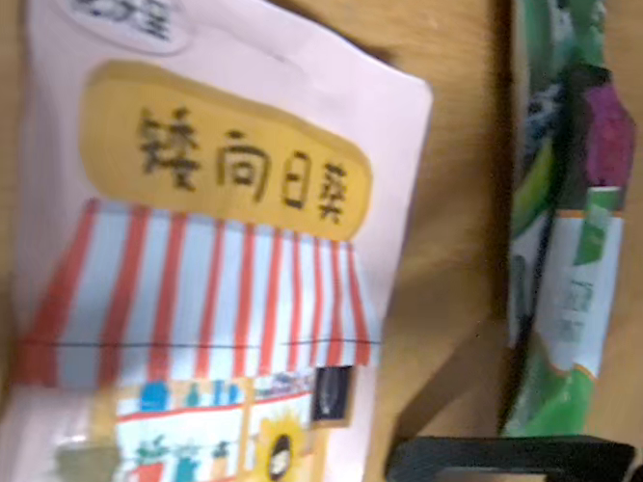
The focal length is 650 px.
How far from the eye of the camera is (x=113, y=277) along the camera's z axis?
0.367 ft

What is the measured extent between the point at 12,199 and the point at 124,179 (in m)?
0.023

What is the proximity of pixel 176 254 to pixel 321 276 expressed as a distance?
0.163 ft

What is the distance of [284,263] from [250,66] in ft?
0.137

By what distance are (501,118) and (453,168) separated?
3.9 centimetres

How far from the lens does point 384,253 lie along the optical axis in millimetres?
191

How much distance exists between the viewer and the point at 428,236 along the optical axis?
0.703ft

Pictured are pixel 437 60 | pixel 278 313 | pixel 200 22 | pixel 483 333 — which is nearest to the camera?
pixel 200 22

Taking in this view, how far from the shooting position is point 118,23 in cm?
10.9

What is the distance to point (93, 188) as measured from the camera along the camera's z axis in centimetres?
10.7

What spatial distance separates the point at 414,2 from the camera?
7.58 inches

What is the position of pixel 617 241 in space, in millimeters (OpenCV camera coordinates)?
(138, 3, 368)

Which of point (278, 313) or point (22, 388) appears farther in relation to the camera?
point (278, 313)

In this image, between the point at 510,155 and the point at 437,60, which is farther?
the point at 510,155

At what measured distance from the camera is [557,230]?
0.282m

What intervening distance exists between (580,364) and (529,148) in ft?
0.433

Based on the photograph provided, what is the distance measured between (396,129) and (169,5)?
0.281ft

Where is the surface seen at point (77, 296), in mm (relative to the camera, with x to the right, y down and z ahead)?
(-42, 9, 106)

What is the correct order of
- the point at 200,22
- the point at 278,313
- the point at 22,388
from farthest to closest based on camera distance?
the point at 278,313 > the point at 200,22 > the point at 22,388

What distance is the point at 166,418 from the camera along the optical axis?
12.6 cm

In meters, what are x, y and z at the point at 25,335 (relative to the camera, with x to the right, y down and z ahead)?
(-0.048, 0.015, 0.098)

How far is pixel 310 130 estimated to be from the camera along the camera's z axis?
0.514 ft
